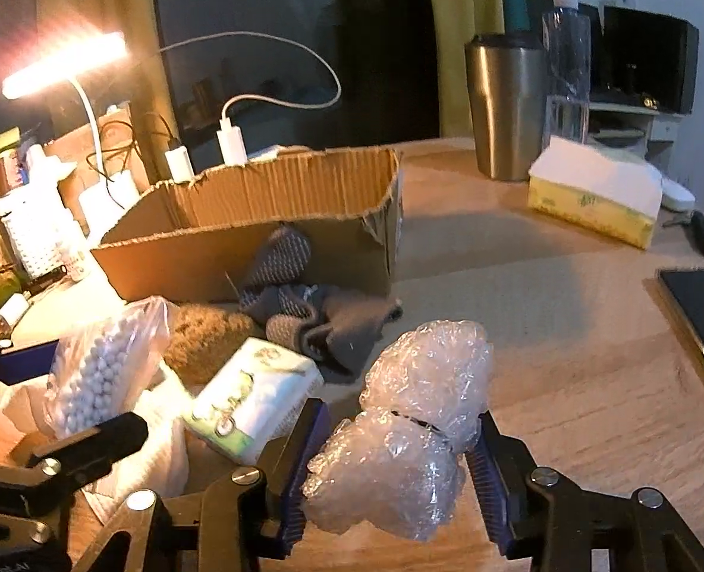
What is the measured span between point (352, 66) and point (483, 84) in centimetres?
67.6

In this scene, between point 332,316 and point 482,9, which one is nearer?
point 332,316

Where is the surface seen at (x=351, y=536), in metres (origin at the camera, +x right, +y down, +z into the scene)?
(-0.003, 0.104, 0.127)

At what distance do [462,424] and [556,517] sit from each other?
36 mm

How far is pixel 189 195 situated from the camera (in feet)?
1.16

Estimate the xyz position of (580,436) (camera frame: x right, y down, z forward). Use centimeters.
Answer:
(10.7, 7.1, 13.9)

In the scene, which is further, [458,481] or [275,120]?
[275,120]

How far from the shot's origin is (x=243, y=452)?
0.15 metres

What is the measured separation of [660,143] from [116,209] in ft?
6.17

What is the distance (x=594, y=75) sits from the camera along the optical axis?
1142 mm

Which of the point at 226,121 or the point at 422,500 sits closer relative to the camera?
the point at 422,500

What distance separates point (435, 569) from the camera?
0.358 ft

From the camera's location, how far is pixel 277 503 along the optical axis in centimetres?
6.8

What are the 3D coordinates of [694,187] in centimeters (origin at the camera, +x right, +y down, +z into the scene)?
(170.1, -55.5, 119.1)

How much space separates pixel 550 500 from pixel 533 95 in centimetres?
36.8

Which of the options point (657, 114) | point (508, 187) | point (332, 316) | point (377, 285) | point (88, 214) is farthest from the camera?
point (657, 114)

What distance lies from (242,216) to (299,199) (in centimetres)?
6.6

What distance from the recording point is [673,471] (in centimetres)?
10.6

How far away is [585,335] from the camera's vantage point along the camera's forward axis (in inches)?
7.31

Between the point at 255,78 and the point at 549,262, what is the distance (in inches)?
31.69

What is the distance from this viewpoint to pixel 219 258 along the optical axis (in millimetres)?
236

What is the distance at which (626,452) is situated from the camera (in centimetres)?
12.3

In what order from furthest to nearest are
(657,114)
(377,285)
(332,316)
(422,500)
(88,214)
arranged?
(657,114), (88,214), (377,285), (332,316), (422,500)
